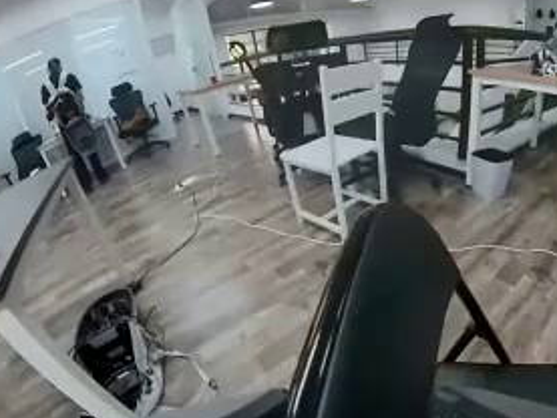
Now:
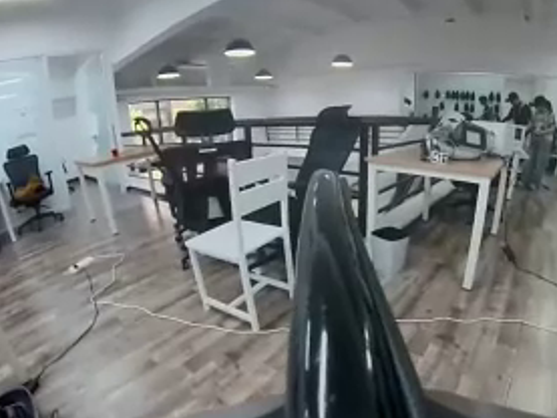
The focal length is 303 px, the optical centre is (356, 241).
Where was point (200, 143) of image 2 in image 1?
[293, 59]
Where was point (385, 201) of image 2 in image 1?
[489, 122]
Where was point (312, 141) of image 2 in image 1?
[411, 55]
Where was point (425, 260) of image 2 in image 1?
[529, 188]
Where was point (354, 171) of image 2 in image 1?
[457, 87]
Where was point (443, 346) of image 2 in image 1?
[538, 279]
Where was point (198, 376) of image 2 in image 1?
[287, 281]
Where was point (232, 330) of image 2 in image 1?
[323, 242]
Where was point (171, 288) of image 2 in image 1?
[268, 202]
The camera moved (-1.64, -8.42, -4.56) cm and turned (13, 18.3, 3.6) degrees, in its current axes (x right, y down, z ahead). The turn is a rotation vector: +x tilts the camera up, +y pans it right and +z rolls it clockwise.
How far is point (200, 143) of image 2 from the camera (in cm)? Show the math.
Match in image 1: (293, 59)
Lens distortion: too large to triangulate
Estimated depth ~ 155.3 cm
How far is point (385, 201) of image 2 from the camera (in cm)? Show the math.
Match in image 1: (489, 122)
Lens distortion: too large to triangulate
Estimated depth ~ 277.3 cm
